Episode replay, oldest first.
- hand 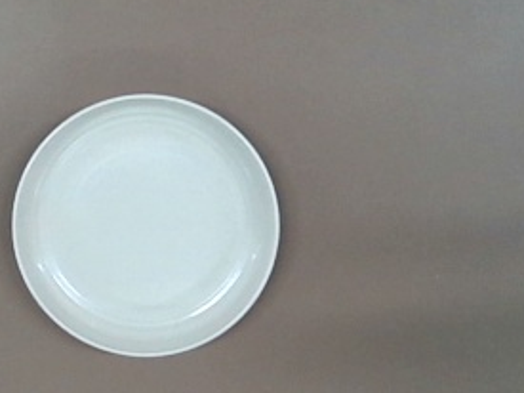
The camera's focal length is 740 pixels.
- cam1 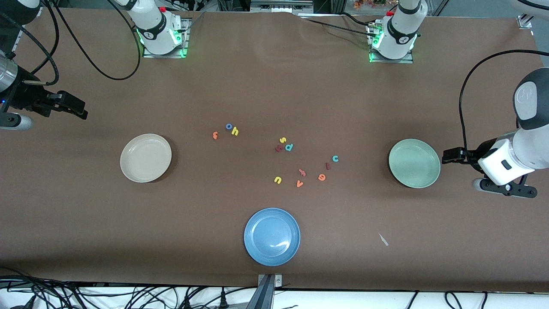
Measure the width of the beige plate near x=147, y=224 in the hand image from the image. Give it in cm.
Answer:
about 20.1 cm
